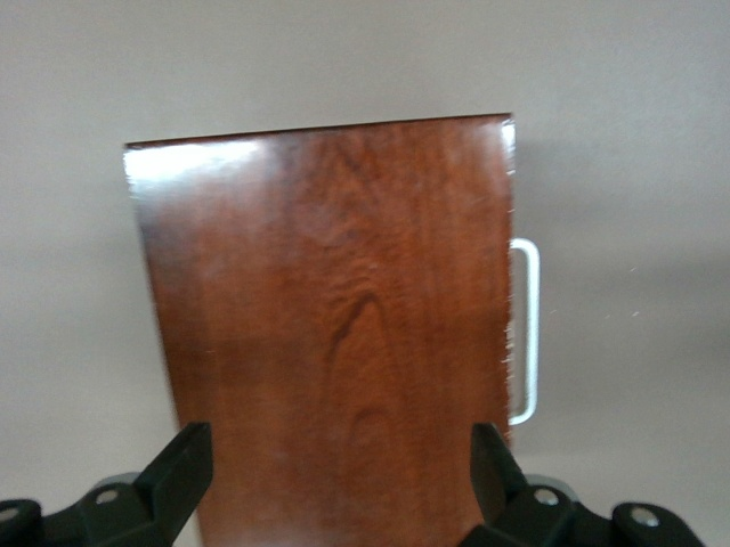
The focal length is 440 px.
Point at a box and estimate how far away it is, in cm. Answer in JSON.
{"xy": [343, 331], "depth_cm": 31.9}
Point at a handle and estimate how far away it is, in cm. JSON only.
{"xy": [533, 332], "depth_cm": 53.2}
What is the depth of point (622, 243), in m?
0.504
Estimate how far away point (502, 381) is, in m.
0.323
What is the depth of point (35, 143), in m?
0.507
